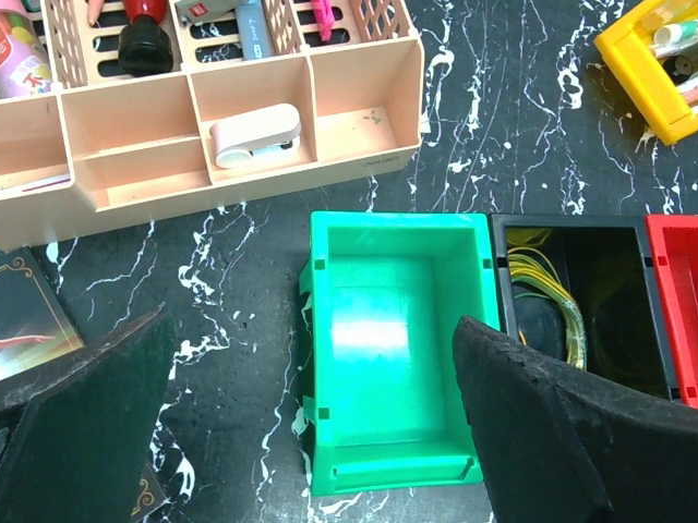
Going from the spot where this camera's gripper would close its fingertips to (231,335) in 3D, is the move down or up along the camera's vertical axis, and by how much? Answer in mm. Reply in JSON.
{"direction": "down", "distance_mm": 36}

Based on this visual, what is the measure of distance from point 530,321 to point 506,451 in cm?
30.9

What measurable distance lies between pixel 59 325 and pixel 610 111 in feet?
1.690

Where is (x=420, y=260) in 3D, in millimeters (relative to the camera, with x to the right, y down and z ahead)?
(57, 0, 389)

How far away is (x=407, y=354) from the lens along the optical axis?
0.370 meters

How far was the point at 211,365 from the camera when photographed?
0.341 meters

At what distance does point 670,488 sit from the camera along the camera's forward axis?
0.061m

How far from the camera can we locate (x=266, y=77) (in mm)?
320

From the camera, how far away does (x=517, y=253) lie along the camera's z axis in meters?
0.388

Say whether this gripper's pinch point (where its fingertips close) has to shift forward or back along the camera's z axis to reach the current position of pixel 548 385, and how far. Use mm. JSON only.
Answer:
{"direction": "back", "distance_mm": 58}

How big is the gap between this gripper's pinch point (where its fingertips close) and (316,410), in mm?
142

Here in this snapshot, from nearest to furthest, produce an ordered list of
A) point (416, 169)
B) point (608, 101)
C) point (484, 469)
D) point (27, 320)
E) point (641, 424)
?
point (641, 424) < point (484, 469) < point (27, 320) < point (416, 169) < point (608, 101)

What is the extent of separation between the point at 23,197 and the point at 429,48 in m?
0.361

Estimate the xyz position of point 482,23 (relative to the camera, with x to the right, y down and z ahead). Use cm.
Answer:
(12.9, -23.1, 46.5)

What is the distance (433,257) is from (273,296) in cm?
13.3

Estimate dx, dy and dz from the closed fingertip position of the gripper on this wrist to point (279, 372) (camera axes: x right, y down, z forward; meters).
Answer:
(-0.040, 0.064, 0.201)

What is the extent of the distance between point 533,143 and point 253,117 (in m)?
0.262

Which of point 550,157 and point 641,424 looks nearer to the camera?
point 641,424

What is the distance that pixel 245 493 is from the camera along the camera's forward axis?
0.326m

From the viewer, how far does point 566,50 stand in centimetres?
47.6

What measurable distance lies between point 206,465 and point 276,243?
17.1 cm

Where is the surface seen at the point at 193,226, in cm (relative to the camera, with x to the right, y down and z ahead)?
(-12.2, -2.8, 36.3)

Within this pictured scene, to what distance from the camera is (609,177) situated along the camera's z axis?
1.473 feet

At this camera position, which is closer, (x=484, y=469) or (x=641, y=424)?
(x=641, y=424)

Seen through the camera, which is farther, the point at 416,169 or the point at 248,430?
the point at 416,169

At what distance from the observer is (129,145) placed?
0.347m

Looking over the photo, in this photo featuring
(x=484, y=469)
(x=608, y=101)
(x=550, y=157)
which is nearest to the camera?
(x=484, y=469)
